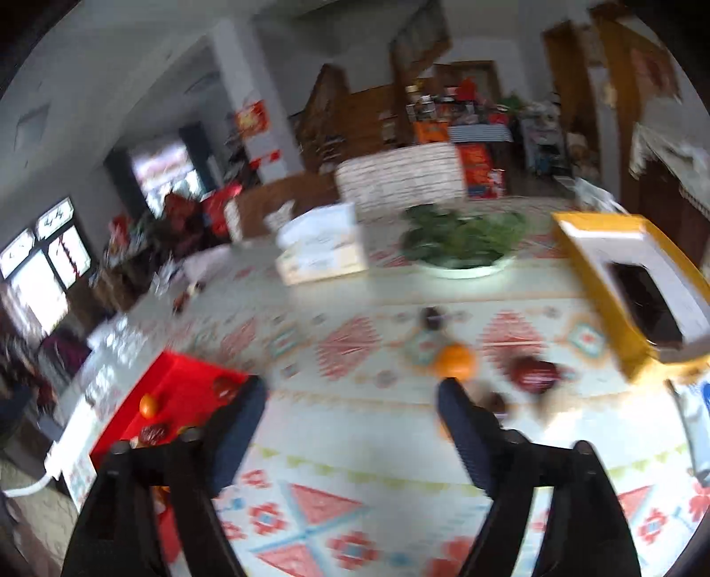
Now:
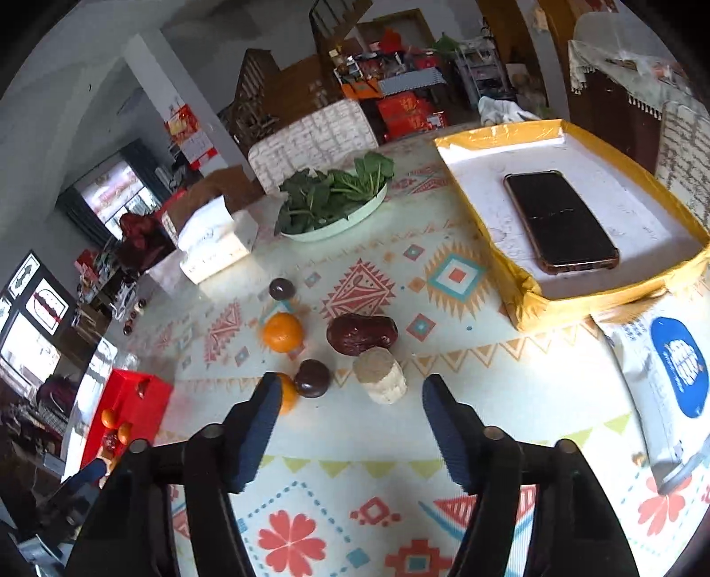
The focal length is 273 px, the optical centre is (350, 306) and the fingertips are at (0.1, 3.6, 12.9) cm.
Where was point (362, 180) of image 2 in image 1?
[501, 234]
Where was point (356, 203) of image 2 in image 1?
[492, 252]
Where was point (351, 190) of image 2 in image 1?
[491, 240]
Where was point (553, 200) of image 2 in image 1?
[645, 291]
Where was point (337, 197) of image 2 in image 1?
[477, 243]
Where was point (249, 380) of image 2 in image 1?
[407, 405]
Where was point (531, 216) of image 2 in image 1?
[635, 302]
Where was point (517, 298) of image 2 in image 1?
[639, 361]
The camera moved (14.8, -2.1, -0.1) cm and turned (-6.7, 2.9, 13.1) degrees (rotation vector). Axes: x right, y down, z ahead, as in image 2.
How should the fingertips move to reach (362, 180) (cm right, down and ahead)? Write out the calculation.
In image 1: (501, 234)
Lens distortion: too large to triangulate
Depth ≈ 31.3 cm
Right of the camera ≈ 1.5 cm
Down from the camera ≈ -15.6 cm
Offset = (right, down, depth) − fingertips = (1.5, -15.6, 31.3) − (0.1, 3.6, 12.9) = (1.4, -19.2, 18.4) cm
Would the fingertips close on that exact spot? no
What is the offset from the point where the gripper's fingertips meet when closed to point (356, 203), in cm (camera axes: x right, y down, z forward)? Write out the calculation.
In image 1: (492, 252)
Lens distortion: too large to triangulate
Depth ≈ 30.4 cm
Right of the camera ≈ 0.7 cm
Down from the camera ≈ -12.1 cm
Offset = (right, down, depth) − fingertips = (0.7, -12.1, 30.4) − (0.1, 3.6, 12.9) = (0.6, -15.7, 17.5) cm
Would the fingertips close on that exact spot? no
